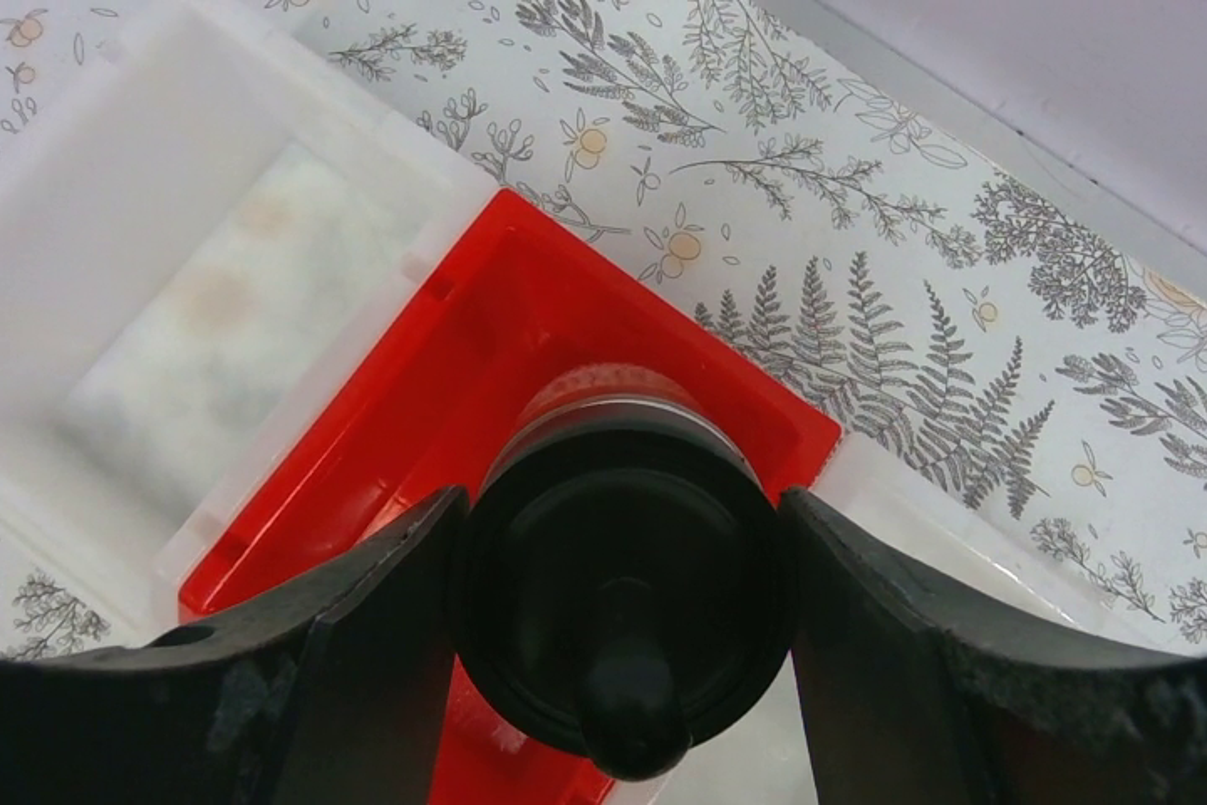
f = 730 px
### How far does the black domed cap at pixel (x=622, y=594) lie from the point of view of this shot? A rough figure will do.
12 cm from the camera.

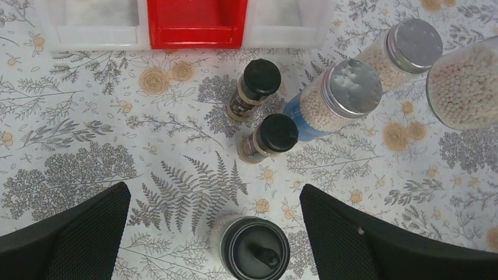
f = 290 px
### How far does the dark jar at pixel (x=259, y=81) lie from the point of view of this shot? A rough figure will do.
31 cm from the camera.

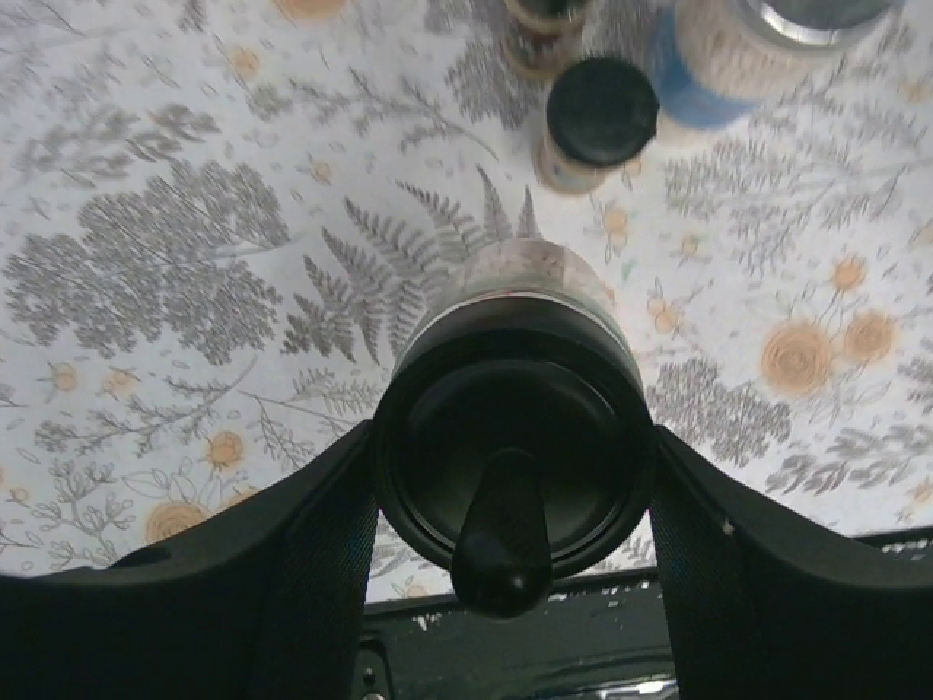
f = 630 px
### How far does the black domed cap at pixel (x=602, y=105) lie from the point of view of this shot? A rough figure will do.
23 cm from the camera.

